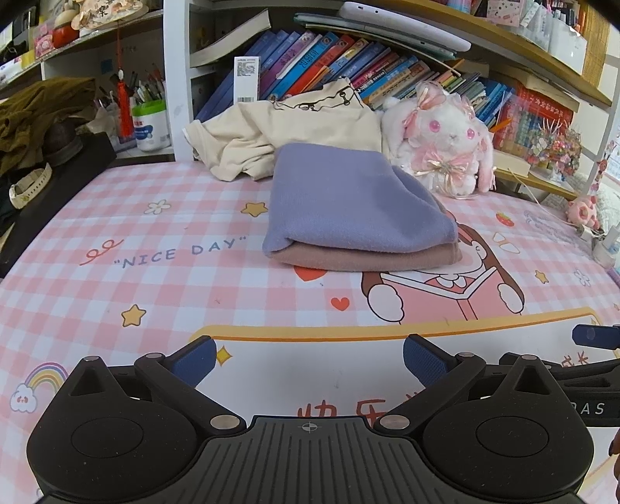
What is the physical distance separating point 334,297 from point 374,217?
0.09 metres

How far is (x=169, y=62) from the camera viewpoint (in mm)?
340

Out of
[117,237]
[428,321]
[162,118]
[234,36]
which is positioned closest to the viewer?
[428,321]

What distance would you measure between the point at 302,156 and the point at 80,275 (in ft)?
1.03

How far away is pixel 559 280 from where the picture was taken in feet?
1.00

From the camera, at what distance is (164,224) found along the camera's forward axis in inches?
12.80

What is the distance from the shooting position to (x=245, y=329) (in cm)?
22.8

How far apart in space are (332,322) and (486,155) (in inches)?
15.55

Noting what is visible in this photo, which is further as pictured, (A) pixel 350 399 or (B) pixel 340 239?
(B) pixel 340 239

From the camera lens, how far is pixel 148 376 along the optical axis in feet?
0.25

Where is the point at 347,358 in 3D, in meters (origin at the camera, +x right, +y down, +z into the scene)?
(0.028, 0.070, 0.215)

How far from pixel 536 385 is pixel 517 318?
9.32 inches

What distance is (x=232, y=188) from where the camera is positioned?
396 mm

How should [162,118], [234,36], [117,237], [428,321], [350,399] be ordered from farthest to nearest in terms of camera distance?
1. [162,118]
2. [234,36]
3. [117,237]
4. [428,321]
5. [350,399]

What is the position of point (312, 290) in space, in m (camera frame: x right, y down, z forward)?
(0.001, 0.021, 0.265)

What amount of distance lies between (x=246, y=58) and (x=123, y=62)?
48.5 centimetres

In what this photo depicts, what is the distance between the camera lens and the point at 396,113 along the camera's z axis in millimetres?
400

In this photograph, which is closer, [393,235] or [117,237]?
[393,235]

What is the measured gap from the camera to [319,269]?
0.28 m

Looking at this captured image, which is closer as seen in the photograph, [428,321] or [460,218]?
[428,321]

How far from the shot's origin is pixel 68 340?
0.19m

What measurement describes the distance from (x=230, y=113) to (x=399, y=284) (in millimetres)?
364

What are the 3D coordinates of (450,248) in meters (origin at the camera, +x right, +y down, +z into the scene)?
(0.143, -0.020, 0.272)
